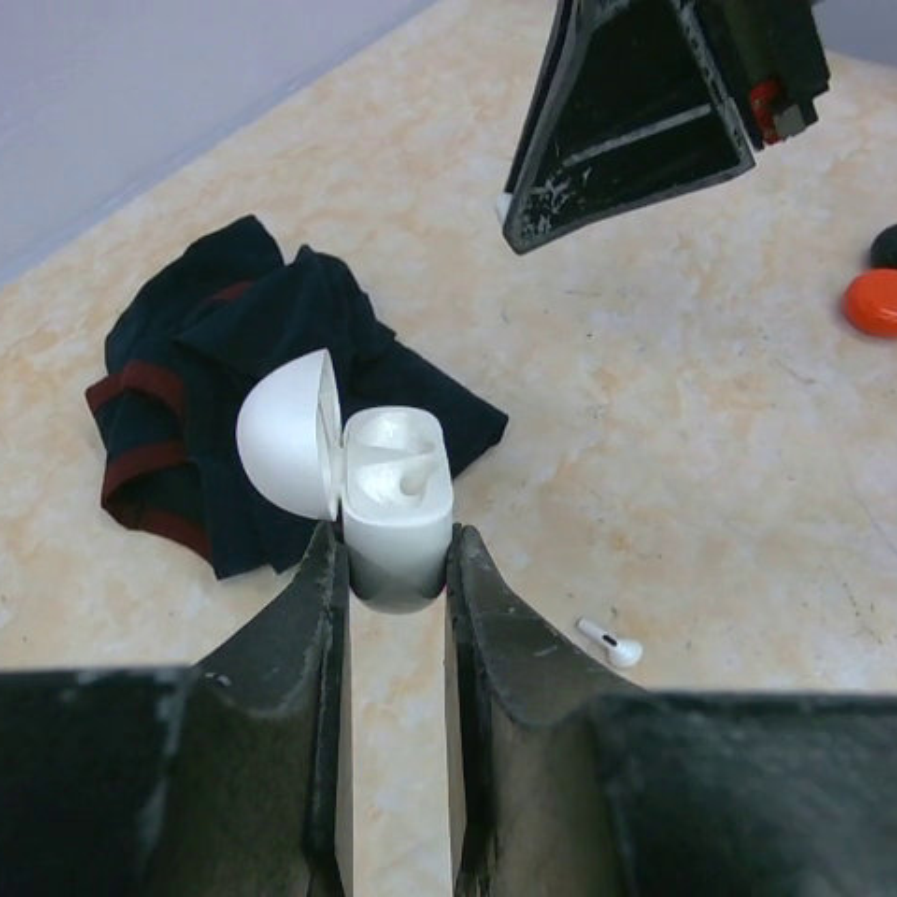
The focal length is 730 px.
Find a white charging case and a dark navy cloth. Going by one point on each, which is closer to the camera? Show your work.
White charging case: at (378, 471), depth ~ 12.7 cm
Dark navy cloth: at (228, 313), depth ~ 41.8 cm
Compare the depths: 12.7 < 41.8
Answer: white charging case
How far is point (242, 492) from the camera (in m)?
0.382
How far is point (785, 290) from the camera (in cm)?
47.9
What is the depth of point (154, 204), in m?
0.615
